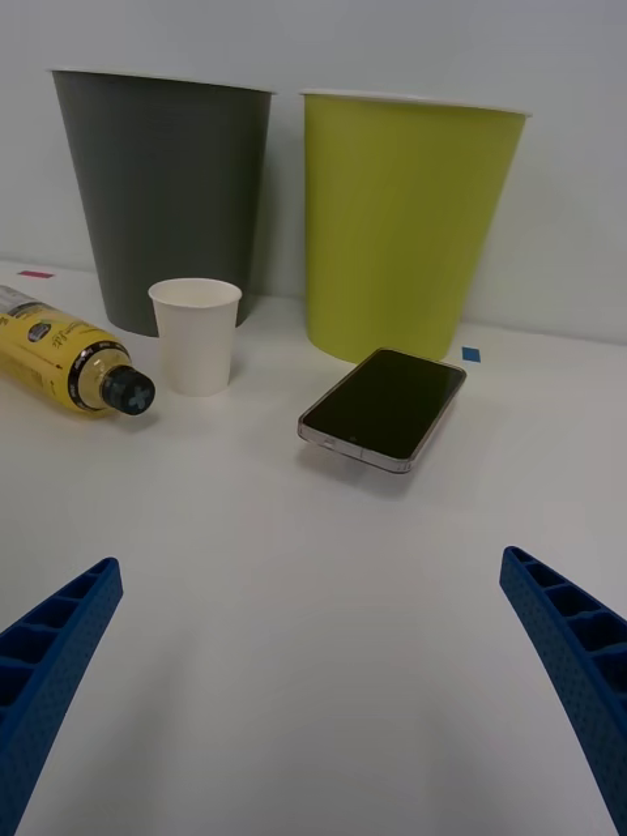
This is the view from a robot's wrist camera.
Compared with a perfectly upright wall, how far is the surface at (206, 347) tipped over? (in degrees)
about 8 deg
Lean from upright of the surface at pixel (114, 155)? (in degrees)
about 9 deg
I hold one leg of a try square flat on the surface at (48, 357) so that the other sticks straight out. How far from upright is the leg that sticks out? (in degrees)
about 54 deg
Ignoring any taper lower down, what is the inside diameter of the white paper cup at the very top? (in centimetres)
about 6.6 cm
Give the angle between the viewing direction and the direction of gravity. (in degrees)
about 59 deg
